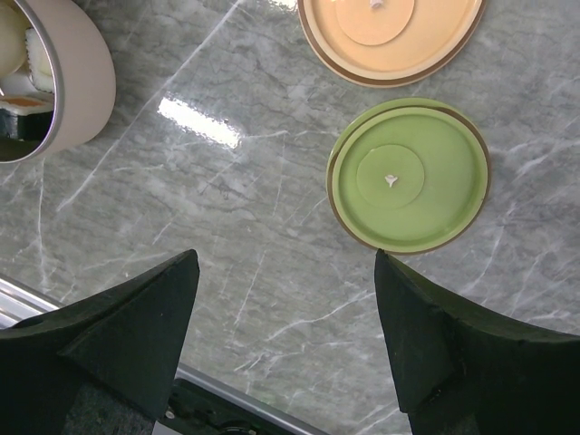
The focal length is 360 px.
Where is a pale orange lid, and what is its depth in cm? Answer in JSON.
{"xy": [390, 36], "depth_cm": 21.9}
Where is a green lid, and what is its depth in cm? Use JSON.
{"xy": [408, 177], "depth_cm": 24.9}
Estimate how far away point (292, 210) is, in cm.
28.6
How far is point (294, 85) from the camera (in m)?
0.250
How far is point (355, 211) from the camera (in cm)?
26.9
